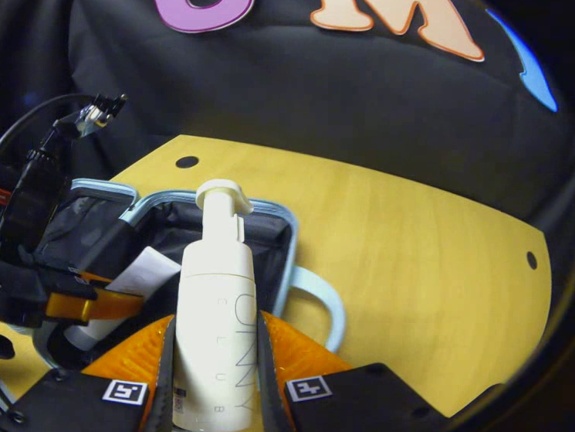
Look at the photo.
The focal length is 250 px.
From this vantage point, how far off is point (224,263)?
approx. 12.9 centimeters
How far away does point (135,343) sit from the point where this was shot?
approx. 8.5 centimeters
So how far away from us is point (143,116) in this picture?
approx. 68.4 centimeters
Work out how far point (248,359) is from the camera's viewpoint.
approx. 10.3 centimeters
